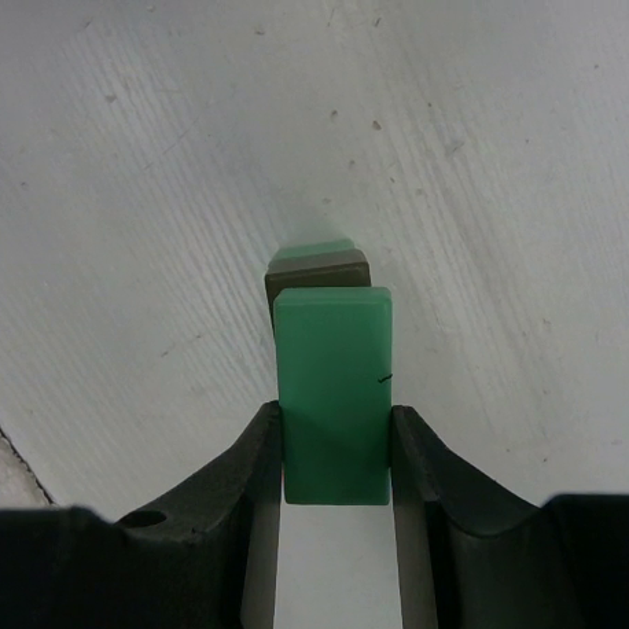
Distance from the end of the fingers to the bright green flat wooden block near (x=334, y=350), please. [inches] ~0.8 inches
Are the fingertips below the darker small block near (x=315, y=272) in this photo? yes
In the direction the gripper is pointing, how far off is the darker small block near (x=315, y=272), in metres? ~0.026 metres
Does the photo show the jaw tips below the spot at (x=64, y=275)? yes
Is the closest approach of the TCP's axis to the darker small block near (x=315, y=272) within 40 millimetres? yes
